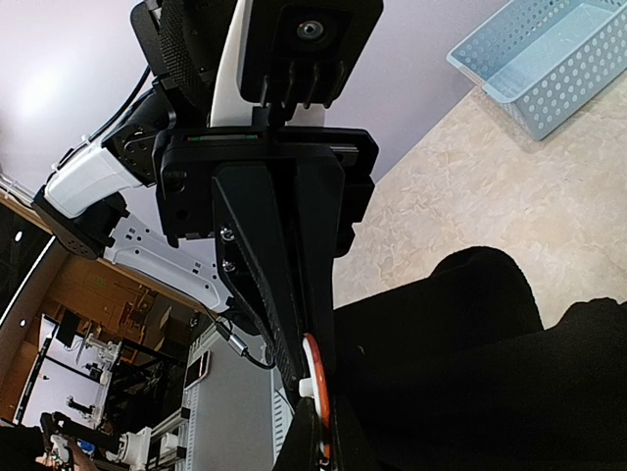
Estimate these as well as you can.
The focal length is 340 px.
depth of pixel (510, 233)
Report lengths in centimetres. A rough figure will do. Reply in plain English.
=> The camera is separated from pixel (510, 233) by 33 centimetres.
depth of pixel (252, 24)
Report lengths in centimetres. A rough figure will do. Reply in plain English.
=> The camera is separated from pixel (252, 24) by 7 centimetres.
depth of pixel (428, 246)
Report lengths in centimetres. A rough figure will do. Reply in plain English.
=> The camera is separated from pixel (428, 246) by 42 centimetres.
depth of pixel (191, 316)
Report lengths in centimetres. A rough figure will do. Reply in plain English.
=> The camera is separated from pixel (191, 316) by 372 centimetres.
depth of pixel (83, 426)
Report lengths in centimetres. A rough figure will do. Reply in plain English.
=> The camera is separated from pixel (83, 426) by 71 centimetres.
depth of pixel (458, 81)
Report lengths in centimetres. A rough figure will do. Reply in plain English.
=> The camera is separated from pixel (458, 81) by 53 centimetres.
